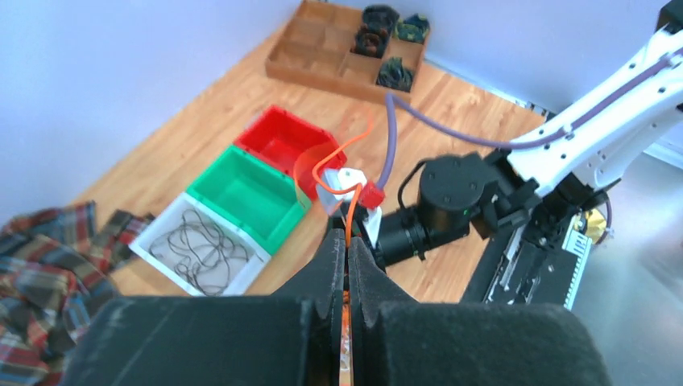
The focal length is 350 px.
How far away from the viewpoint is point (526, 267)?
62.5cm

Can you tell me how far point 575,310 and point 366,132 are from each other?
508mm

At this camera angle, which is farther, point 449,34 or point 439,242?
point 449,34

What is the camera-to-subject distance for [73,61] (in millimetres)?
541

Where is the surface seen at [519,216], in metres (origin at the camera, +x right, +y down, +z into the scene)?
(0.183, 0.022, 0.370)

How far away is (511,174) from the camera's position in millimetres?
372

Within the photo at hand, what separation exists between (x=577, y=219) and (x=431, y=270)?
0.318 m

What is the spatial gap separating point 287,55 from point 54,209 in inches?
23.10

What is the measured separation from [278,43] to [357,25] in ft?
0.701

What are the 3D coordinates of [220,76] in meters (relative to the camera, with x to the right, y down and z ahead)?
(-0.304, -0.287, 0.827)

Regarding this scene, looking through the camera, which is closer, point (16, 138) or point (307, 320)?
point (307, 320)

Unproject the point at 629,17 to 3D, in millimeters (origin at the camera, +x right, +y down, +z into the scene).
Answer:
(539, -344, 658)

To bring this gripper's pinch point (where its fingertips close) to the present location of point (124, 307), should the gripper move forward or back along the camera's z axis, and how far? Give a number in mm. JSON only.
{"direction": "back", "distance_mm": 116}

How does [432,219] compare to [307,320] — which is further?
[432,219]

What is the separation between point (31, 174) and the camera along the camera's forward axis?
0.572 meters

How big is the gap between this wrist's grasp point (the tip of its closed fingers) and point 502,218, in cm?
27.6

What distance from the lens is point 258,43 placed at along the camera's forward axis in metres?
0.885

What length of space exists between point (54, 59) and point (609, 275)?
0.985 metres

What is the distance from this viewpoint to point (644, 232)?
665mm

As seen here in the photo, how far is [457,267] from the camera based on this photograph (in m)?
0.622

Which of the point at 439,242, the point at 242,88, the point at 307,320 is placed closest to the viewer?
the point at 307,320

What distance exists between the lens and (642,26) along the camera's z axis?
2.157 feet

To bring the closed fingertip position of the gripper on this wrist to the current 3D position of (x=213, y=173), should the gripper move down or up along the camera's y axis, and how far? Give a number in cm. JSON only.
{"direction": "up", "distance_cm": 6.0}

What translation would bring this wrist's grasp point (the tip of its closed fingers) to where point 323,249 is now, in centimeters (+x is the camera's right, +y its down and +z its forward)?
(-0.8, 0.0, -3.0)

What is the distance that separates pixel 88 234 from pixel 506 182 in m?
0.686

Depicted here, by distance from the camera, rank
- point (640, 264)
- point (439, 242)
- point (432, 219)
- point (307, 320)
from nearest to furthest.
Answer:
point (307, 320) < point (432, 219) < point (439, 242) < point (640, 264)

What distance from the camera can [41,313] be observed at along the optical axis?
0.528 metres
